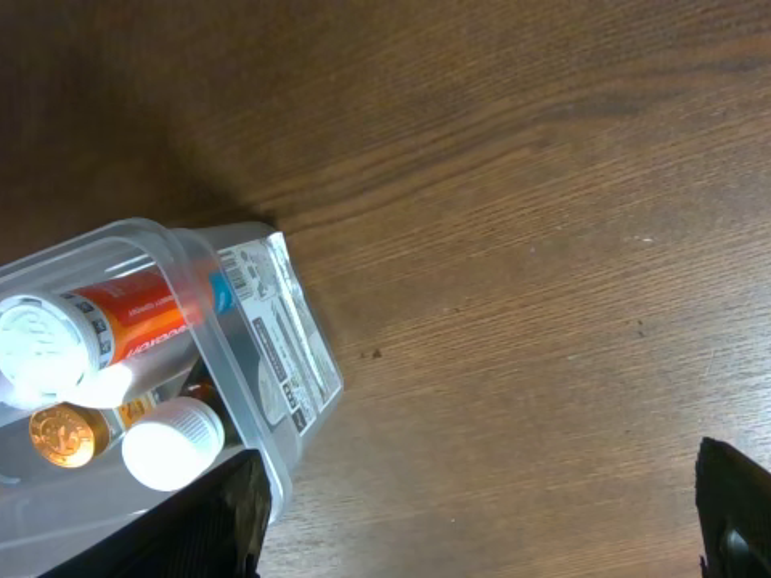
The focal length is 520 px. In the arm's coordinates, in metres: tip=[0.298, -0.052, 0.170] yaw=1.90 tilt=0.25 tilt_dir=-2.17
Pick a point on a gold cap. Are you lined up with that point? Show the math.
Gold cap: pixel (68, 426)
Going straight down, the gripper lands at: (517, 276)
Error right in the image ≈ -0.228 m
Error up in the image ≈ -0.077 m
Image right, in the arm's axes = (cos(yaw), sin(yaw)) = (cos(1.90), sin(1.90)) = (-0.323, 0.946)
Image up, in the arm's axes = (-sin(yaw), cos(yaw)) = (-0.946, -0.323)
Move = error right · image right + error up · image up = -0.228 · (-0.323, 0.946) + (-0.077) · (-0.946, -0.323) = (0.146, -0.191) m
Goal = tip + move = (0.298, -0.052) + (0.146, -0.191) = (0.444, -0.243) m
Distance to move = √(0.146² + (-0.191)²) = 0.240 m
Lined up (within 0.02 m)? 0.240 ≥ 0.02, so no
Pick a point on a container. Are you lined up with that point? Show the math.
Container: pixel (32, 508)
Going straight down, the gripper lands at: (517, 276)
Error right in the image ≈ -0.339 m
Error up in the image ≈ -0.181 m
Image right, in the arm's axes = (cos(yaw), sin(yaw)) = (cos(1.90), sin(1.90)) = (-0.323, 0.946)
Image up, in the arm's axes = (-sin(yaw), cos(yaw)) = (-0.946, -0.323)
Move = error right · image right + error up · image up = -0.339 · (-0.323, 0.946) + (-0.181) · (-0.946, -0.323) = (0.281, -0.262) m
Goal = tip + move = (0.298, -0.052) + (0.281, -0.262) = (0.579, -0.314) m
Distance to move = √(0.281² + (-0.262)²) = 0.384 m
Lined up (within 0.02 m)? 0.384 ≥ 0.02, so no
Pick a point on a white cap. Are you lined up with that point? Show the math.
White cap: pixel (174, 440)
Going straight down, the gripper lands at: (517, 276)
Error right in the image ≈ -0.115 m
Error up in the image ≈ -0.041 m
Image right, in the arm's axes = (cos(yaw), sin(yaw)) = (cos(1.90), sin(1.90)) = (-0.323, 0.946)
Image up, in the arm's axes = (-sin(yaw), cos(yaw)) = (-0.946, -0.323)
Move = error right · image right + error up · image up = -0.115 · (-0.323, 0.946) + (-0.041) · (-0.946, -0.323) = (0.076, -0.096) m
Goal = tip + move = (0.298, -0.052) + (0.076, -0.096) = (0.374, -0.148) m
Distance to move = √(0.076² + (-0.096)²) = 0.122 m
Lined up (within 0.02 m)? 0.122 ≥ 0.02, so no
